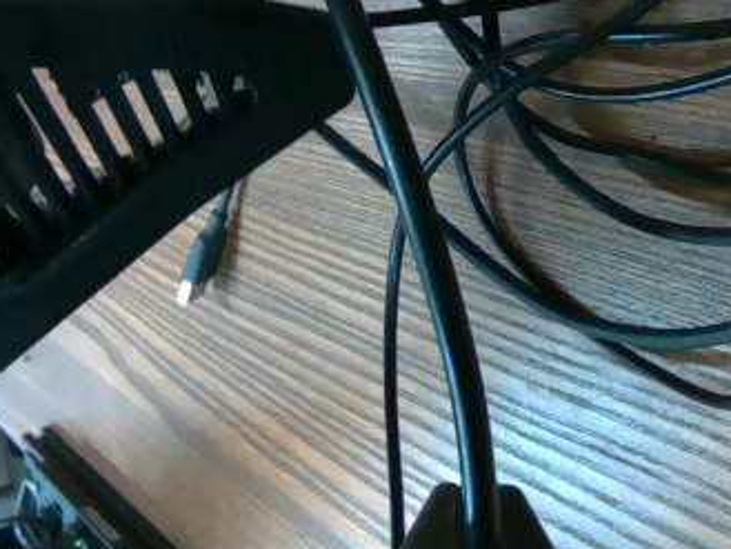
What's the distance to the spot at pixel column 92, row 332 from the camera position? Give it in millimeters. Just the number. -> 474
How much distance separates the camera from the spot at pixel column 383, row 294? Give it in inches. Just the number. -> 10.0
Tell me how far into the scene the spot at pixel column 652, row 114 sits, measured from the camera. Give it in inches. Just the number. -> 6.4
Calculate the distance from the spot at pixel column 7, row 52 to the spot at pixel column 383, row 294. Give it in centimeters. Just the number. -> 17.0
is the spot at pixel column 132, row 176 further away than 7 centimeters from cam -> yes
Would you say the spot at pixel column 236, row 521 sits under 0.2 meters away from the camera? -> no
